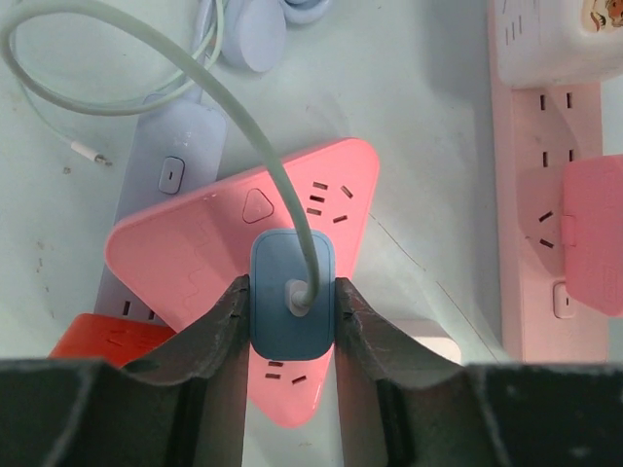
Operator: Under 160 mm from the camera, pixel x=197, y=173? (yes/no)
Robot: no
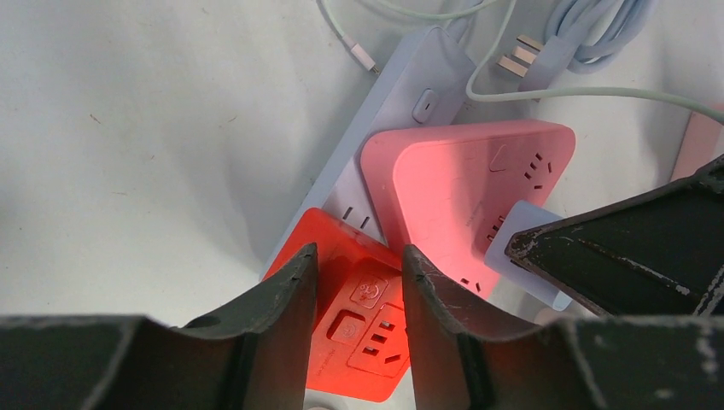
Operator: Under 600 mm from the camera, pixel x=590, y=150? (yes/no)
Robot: yes
